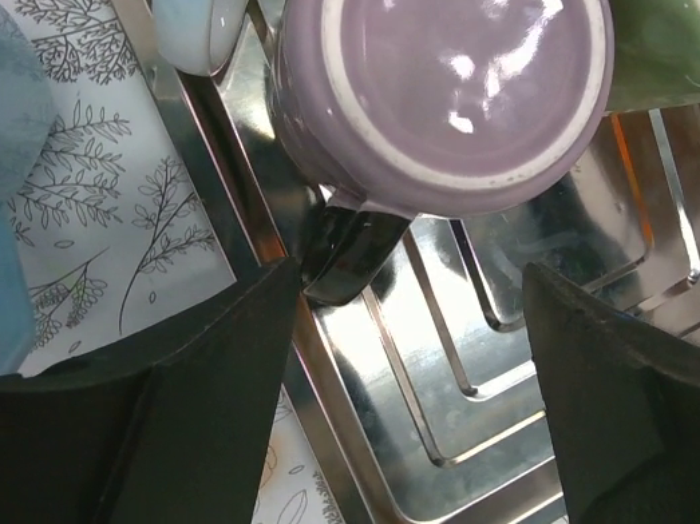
Would a gripper entering from the left border of the photo reach the metal tray @ column 515, row 424 sooner than one entering from the right border?

No.

Is the metal tray @ column 515, row 424 closer to the image's left edge than to its right edge?

No.

